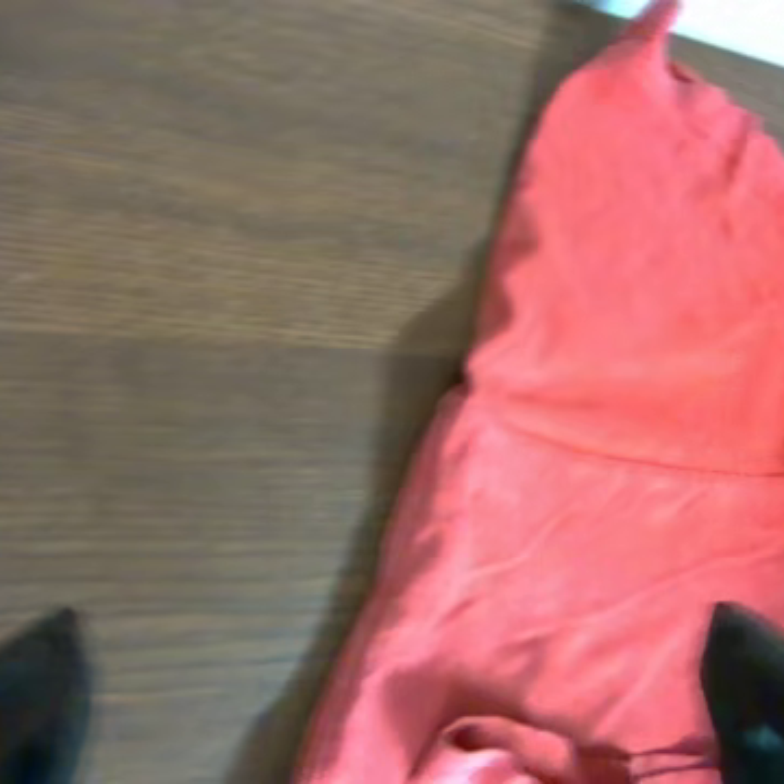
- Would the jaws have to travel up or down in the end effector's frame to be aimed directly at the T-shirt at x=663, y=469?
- Down
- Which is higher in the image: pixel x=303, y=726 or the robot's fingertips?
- The robot's fingertips
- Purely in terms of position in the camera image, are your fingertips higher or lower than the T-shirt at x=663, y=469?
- Lower
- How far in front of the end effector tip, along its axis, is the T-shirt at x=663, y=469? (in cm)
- 16.5 centimetres
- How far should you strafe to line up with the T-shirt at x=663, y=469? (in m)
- Right by 0.104 metres
